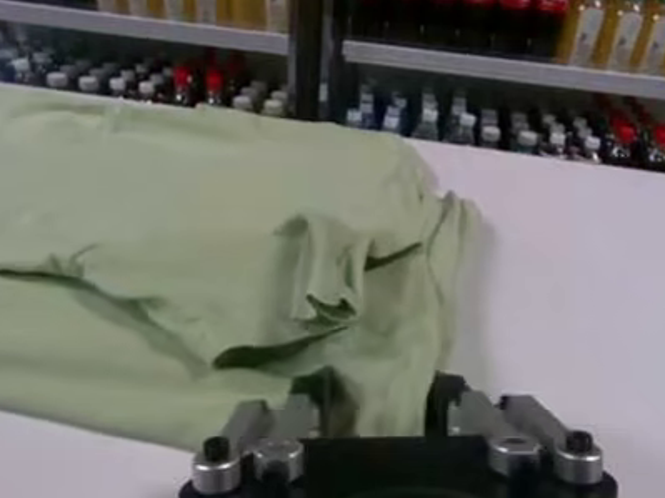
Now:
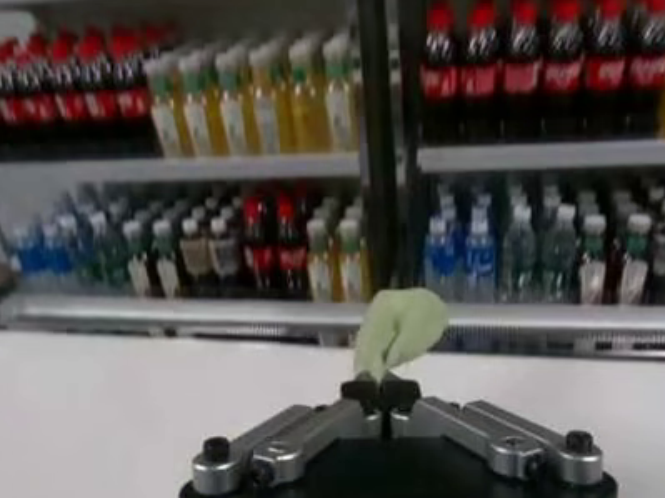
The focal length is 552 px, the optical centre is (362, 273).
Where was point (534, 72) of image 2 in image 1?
out of view
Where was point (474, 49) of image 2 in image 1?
out of view
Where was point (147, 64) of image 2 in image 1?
out of view
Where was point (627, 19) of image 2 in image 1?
out of view
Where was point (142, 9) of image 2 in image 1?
out of view
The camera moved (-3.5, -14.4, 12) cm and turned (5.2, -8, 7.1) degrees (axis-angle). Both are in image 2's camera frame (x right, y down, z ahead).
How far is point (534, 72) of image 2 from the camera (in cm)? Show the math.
Same point in image 1: out of view, so can't triangulate
Depth by eye ≈ 95.2 cm
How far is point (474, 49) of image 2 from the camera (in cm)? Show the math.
Same point in image 1: out of view, so can't triangulate
Depth by eye ≈ 95.5 cm
